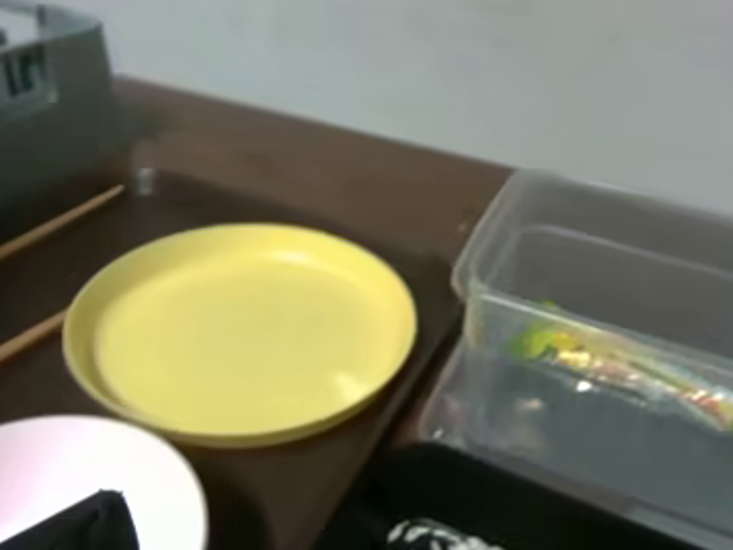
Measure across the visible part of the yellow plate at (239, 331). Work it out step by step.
Actual span: about 18.2 cm
Edges: (64, 334), (413, 334)
Span in the image = 413 - 64 = 349 px
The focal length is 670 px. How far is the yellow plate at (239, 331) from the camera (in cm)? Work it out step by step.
Distance from the camera = focal length * actual span / span in the image = 670 * 18.2 / 349 = 34.9 cm
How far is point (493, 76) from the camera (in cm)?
58.9
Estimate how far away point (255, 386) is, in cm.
34.9
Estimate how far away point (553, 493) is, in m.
0.284
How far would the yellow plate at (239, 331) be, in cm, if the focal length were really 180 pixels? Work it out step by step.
Distance from the camera = focal length * actual span / span in the image = 180 * 18.2 / 349 = 9.4 cm
